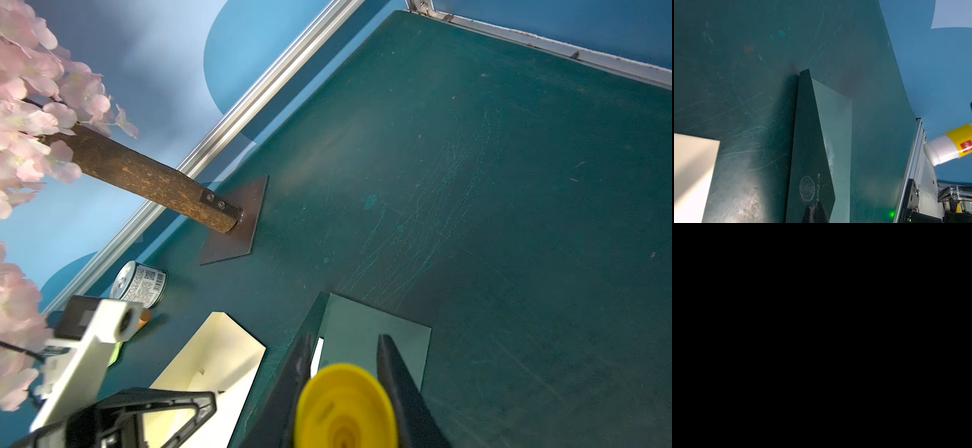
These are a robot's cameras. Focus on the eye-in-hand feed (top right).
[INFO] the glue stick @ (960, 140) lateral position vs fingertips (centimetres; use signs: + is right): 14
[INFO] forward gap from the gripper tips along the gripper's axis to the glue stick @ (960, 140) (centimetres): 7
